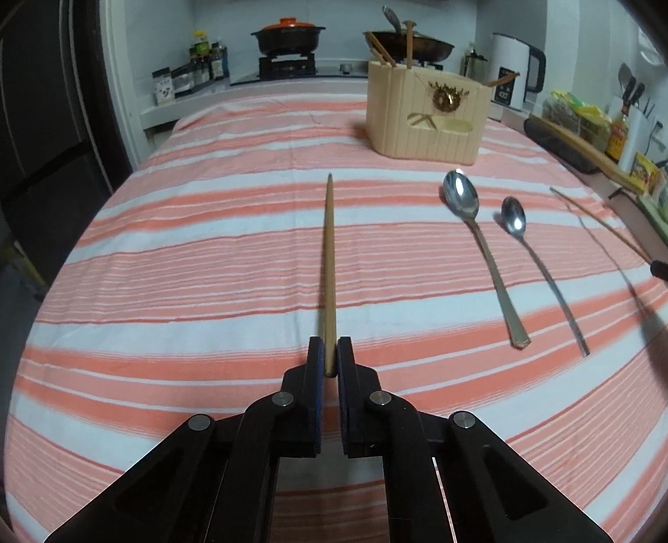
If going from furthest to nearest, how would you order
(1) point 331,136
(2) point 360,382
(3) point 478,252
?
(1) point 331,136 > (3) point 478,252 > (2) point 360,382

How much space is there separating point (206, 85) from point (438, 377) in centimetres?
103.6

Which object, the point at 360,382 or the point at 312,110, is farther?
the point at 312,110

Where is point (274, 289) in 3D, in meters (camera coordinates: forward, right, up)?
(0.183, -0.041, -0.012)

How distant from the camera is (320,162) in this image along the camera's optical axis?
1.032 ft

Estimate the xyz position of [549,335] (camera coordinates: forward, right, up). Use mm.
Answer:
(154, 166, -48)

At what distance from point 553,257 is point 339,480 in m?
0.278

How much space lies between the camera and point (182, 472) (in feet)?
0.136

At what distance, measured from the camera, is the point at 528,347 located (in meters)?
0.149

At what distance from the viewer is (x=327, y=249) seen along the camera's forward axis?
0.679 ft

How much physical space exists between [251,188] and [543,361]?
312 millimetres

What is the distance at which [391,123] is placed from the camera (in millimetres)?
306

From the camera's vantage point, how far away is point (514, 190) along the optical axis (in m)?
0.303

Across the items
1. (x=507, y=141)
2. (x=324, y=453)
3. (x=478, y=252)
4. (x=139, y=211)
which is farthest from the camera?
(x=507, y=141)

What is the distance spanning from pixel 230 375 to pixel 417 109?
34.6cm

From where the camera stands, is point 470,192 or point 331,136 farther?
point 331,136

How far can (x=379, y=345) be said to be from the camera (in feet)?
0.510

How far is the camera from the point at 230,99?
53.9 centimetres

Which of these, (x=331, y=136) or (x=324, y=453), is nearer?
(x=324, y=453)

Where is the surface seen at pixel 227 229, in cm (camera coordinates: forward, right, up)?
(22.7, -9.5, 3.8)

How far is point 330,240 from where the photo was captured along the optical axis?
0.215 meters

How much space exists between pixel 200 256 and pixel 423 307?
178 mm

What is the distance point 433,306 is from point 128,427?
0.215 m
